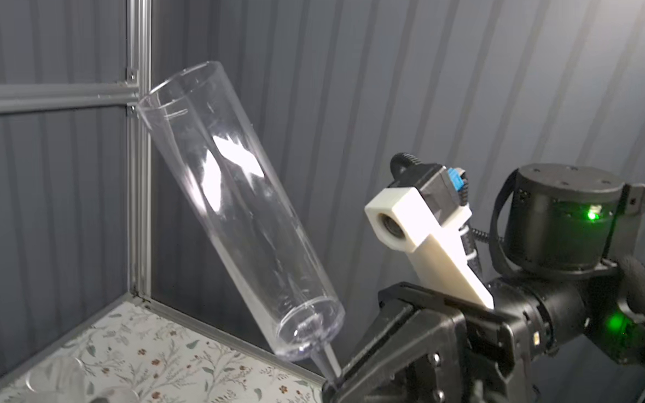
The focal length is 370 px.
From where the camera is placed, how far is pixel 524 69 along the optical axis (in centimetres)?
55.5

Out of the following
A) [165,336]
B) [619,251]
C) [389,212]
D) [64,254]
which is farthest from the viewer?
[165,336]

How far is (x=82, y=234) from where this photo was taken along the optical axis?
2.347 feet

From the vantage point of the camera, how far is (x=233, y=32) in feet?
2.174

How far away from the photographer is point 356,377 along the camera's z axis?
0.684ft

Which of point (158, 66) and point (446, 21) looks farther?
point (158, 66)

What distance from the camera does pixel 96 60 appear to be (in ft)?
2.131

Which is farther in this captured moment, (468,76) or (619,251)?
(468,76)

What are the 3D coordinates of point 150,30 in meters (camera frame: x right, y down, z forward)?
(-0.344, -0.315, 0.707)

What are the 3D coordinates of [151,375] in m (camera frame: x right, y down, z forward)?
(-0.324, 0.309, 0.666)

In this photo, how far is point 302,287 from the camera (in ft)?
0.597

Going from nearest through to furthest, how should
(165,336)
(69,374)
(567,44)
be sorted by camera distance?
(69,374) → (567,44) → (165,336)

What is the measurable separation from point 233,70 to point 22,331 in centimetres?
60.0

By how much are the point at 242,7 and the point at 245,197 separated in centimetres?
58.6

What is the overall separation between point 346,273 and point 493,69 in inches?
15.99

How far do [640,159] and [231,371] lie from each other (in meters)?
0.745

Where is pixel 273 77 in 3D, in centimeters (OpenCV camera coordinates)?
(-9.2, -20.9, 66.3)

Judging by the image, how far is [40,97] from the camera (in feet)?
1.814

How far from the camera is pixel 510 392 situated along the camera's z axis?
0.209 meters

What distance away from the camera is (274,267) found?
0.577 ft

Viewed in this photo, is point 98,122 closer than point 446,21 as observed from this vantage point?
No

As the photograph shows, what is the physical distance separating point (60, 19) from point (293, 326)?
0.656 metres
